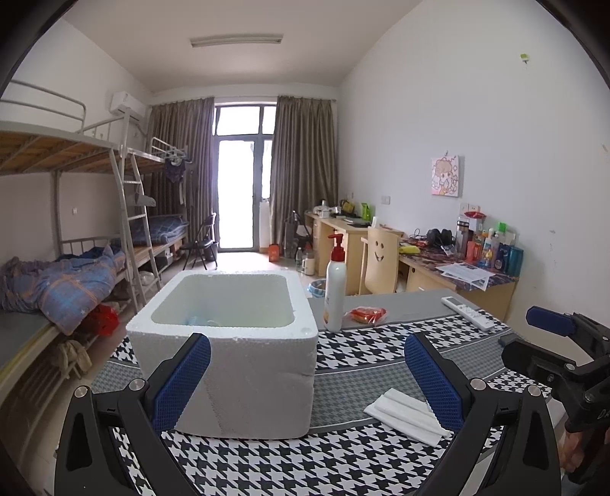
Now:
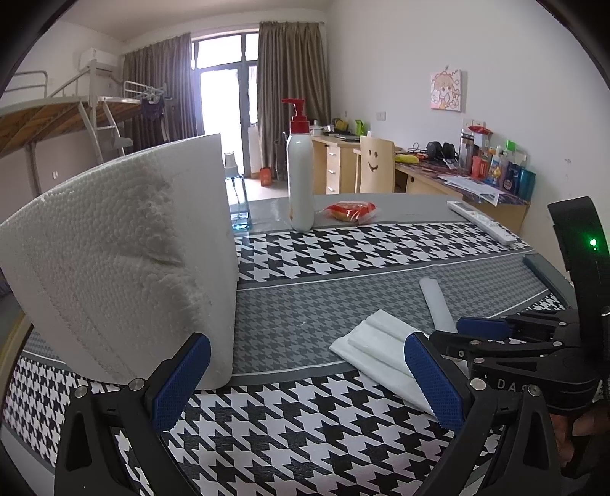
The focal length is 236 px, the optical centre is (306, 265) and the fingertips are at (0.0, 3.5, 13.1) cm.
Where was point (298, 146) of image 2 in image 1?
[337, 272]
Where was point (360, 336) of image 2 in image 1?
[381, 404]
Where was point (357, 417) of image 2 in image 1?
[382, 445]
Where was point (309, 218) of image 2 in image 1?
[339, 322]
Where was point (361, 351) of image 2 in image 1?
[382, 412]
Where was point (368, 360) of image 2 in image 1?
[387, 417]
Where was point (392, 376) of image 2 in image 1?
[401, 424]
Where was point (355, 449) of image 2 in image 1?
[383, 461]
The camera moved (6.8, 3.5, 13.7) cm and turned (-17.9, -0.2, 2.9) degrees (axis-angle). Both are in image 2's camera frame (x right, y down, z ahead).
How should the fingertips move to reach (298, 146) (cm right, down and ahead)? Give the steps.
Match in image 1: (337, 272)
Lens distortion: too large to triangulate
Depth by eye ≈ 29.2 cm
Right of the camera ≈ -1.1 cm
Down from the camera ≈ -16.2 cm
From the fingertips = (right, down, depth) - fingertips = (-1.1, -16.2, 29.2) - (0.0, 3.5, 13.1) = (-1.1, -19.7, 16.1) cm
Is that point where the fingertips would close? no
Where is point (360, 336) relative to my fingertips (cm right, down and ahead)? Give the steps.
Match in image 1: (381, 404)
Lens distortion: too large to triangulate
Depth by eye ≈ 18.4 cm
Right of the camera ≈ 4.4 cm
Down from the camera ≈ 5.8 cm
From the fingertips = (right, down, depth) - fingertips = (4.4, 5.8, 18.4) - (0.0, 3.5, 13.1) = (4.4, 2.3, 5.3) cm
Is that point where the fingertips would close? no
